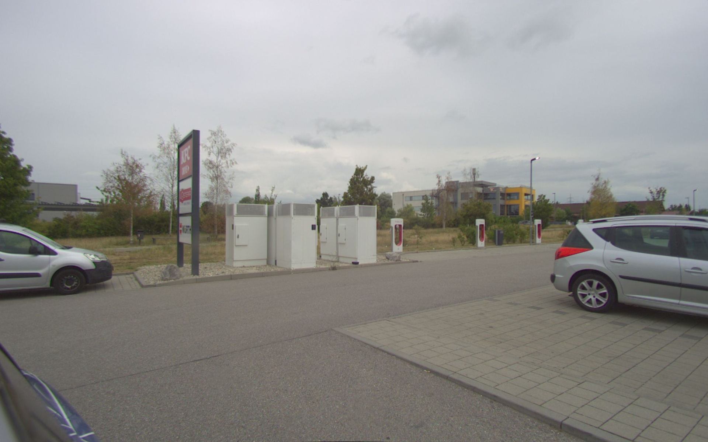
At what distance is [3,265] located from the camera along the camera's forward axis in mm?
8218

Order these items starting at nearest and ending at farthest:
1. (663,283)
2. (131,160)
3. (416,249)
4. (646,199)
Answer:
(663,283) < (416,249) < (131,160) < (646,199)

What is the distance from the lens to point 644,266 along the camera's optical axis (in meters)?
5.36

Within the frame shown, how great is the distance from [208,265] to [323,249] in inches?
186

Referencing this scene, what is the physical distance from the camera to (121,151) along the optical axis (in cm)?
2601

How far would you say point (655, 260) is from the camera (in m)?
5.25

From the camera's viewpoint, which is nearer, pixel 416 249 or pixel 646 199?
pixel 416 249

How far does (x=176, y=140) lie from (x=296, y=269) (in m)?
23.1

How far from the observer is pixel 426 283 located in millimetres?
9405

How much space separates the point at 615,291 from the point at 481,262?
10.5 metres

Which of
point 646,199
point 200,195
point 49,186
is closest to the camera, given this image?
point 200,195

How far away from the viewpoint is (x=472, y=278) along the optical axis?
1036cm

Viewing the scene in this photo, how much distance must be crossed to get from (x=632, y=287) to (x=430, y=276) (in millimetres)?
5912

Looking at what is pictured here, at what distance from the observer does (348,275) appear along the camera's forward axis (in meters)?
11.9

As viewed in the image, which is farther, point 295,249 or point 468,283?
point 295,249

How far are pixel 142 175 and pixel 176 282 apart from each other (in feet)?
66.2

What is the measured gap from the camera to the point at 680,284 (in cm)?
501

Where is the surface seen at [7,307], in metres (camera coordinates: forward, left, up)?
(7.67, 7.11, -1.77)

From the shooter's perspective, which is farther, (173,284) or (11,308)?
(173,284)

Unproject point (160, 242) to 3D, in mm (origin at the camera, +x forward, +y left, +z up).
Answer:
(29601, 15121, -1765)

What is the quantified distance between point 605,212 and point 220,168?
5644 centimetres

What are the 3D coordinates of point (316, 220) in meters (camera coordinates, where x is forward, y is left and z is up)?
(13.04, 1.13, -0.03)

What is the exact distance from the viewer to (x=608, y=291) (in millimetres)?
5719
